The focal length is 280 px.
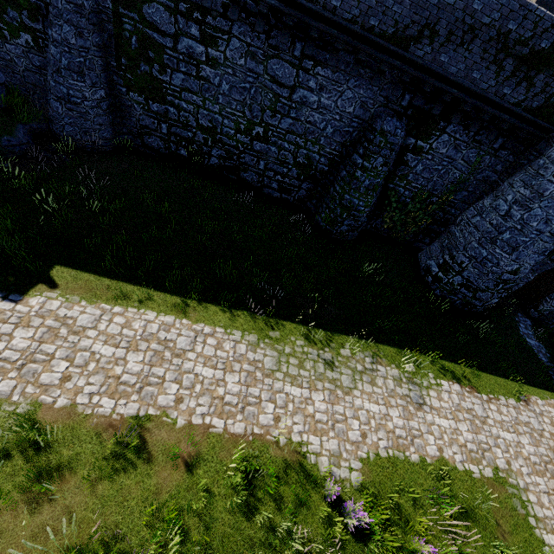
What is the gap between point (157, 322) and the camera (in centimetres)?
859

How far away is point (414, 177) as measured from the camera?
47.1 feet

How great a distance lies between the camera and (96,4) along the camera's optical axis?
10383 mm

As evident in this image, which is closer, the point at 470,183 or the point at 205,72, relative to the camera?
the point at 205,72

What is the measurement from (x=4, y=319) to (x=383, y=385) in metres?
11.6

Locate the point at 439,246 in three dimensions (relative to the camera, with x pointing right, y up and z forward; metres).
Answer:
(9.12, 1.73, 15.57)

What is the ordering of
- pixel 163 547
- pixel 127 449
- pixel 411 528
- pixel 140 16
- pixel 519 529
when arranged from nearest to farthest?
pixel 163 547
pixel 127 449
pixel 411 528
pixel 519 529
pixel 140 16

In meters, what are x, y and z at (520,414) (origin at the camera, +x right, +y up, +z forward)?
(9.72, -5.47, 11.05)

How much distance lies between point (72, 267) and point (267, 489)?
8.65 m

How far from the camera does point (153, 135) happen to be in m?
13.8

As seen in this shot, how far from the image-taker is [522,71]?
1050 centimetres

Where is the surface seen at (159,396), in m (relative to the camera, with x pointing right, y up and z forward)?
(-3.08, -3.15, 7.29)

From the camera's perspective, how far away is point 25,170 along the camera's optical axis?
10.7m

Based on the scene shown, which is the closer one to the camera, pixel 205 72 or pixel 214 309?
pixel 214 309

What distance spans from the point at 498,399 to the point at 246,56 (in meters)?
17.2

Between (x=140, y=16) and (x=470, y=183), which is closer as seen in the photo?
(x=140, y=16)

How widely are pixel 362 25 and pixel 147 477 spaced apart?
1515cm

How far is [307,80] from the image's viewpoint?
38.2 feet

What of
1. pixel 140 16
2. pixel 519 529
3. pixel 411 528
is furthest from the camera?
pixel 140 16

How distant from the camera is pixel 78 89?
1137cm

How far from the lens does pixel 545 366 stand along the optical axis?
13906 millimetres

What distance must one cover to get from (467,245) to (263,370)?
1184 cm

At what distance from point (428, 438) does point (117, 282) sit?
450 inches
